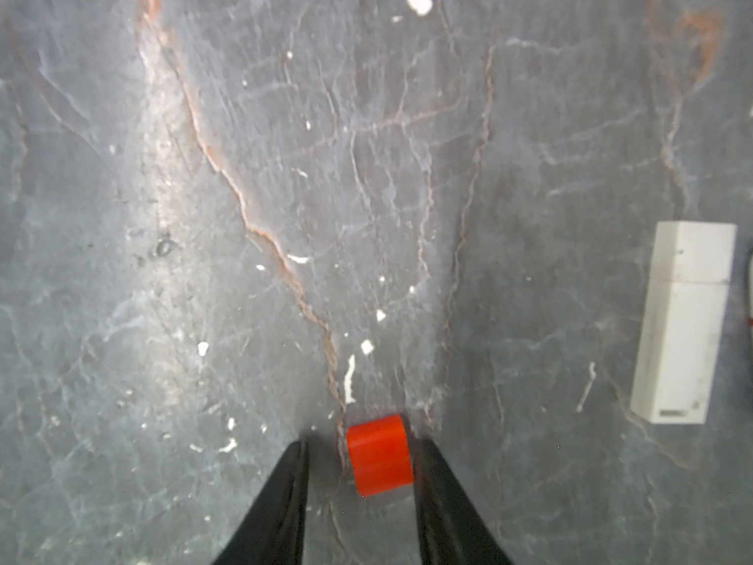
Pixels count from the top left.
the white rectangular usb drive near [690, 269] estimated length (centimetres) = 6
range to the white rectangular usb drive near [690, 269] (centimetres) = 9
